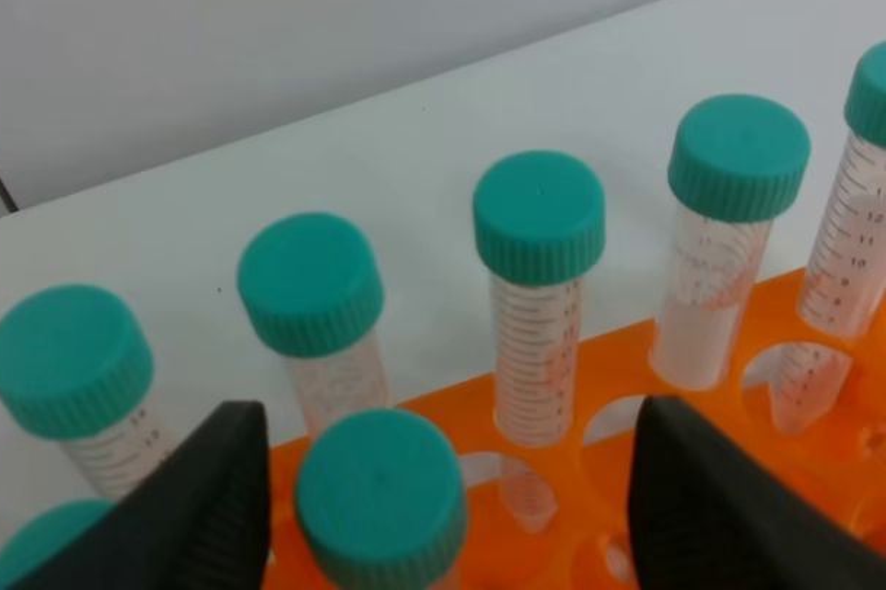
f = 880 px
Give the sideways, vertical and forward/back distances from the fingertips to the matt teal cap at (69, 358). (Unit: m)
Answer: 0.046 to the left / 0.023 up / 0.010 back
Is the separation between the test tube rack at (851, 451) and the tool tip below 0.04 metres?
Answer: no
